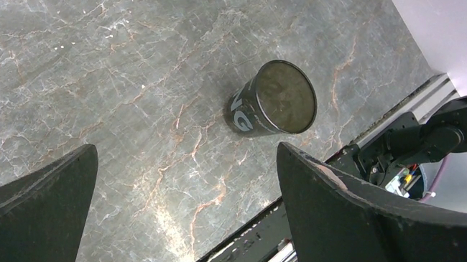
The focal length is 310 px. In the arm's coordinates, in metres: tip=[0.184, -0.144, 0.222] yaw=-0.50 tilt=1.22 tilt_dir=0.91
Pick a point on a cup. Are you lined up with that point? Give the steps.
Cup: at (272, 107)
Where the gripper would land if lowered vertically: (109, 183)
Gap right in the picture: about 0.155 m
Gap up in the picture: about 0.078 m
Picture right, in the arm's axes = (cos(yaw), sin(yaw)) = (cos(-0.50), sin(-0.50)) = (0.878, -0.479)
Picture up, in the arm's axes = (-sin(yaw), cos(yaw)) = (0.479, 0.878)
Move = gap right * picture right + gap up * picture up = 0.155 * (0.878, -0.479) + 0.078 * (0.479, 0.878) = (0.173, -0.006) m
Goal = tip + move = (0.184, -0.144) + (0.173, -0.006) = (0.357, -0.150) m
Length of the move = sqrt(0.173^2 + (-0.006)^2) = 0.173 m
Lined up (within 0.02 m)? 0.173 >= 0.02, so no
